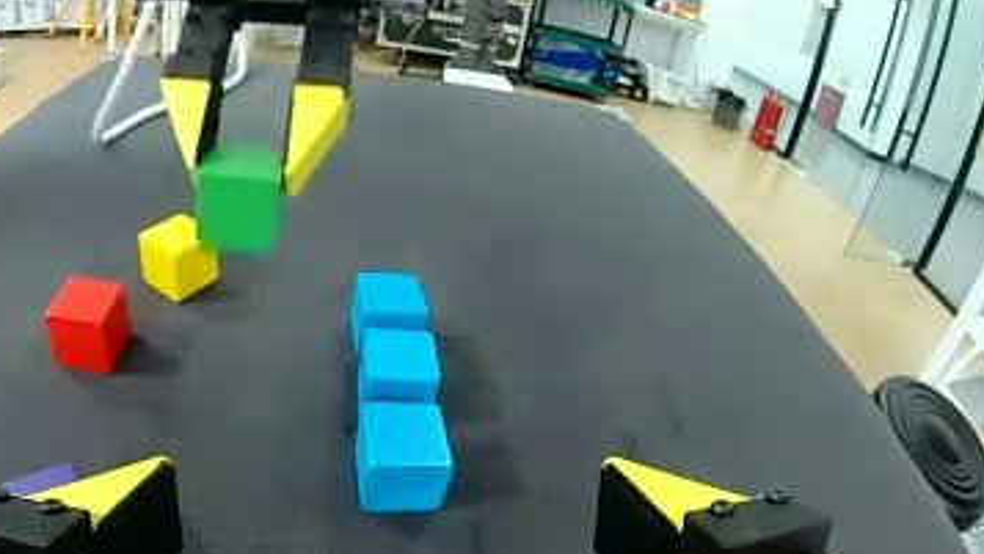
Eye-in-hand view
<question>In this photo, would you say the green cube at 241,175 is down or up from the red cube at 89,312?</question>
<answer>up</answer>
<question>what's the camera-frame offset from the yellow cube at 180,268 to the green cube at 241,175 (left/right, up/down, forward/back)?</question>
<answer>right 5.8 centimetres; up 3.2 centimetres; back 8.8 centimetres</answer>
<question>Moving the red cube at 89,312 toward the green cube at 241,175: is that a move to the left or to the right in this view?</question>
<answer>right</answer>
<question>Keeping the blue cube at 401,442 where it is, which way must the green cube at 241,175 be moved to reach it, right or left?</question>
<answer>right</answer>
<question>Is the blue cube at 401,442 narrower than 2 centimetres or not?</question>
<answer>no</answer>
